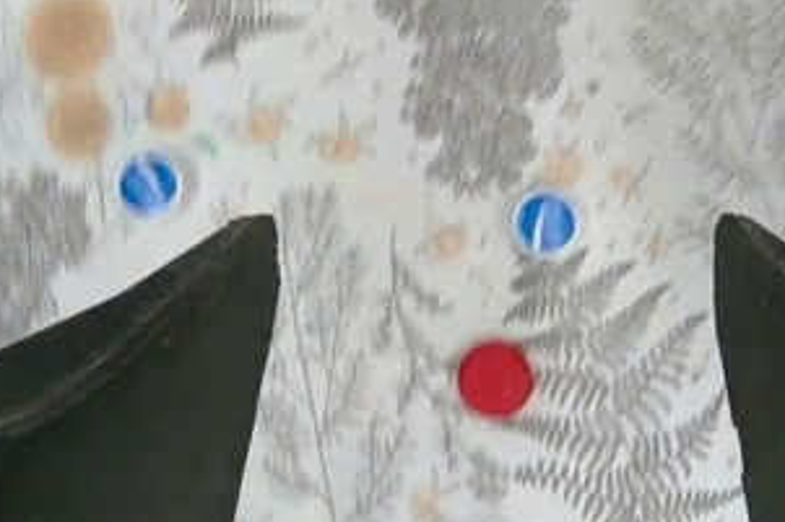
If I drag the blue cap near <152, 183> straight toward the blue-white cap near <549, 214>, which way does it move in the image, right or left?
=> right
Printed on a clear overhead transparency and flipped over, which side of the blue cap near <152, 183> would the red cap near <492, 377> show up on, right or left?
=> left
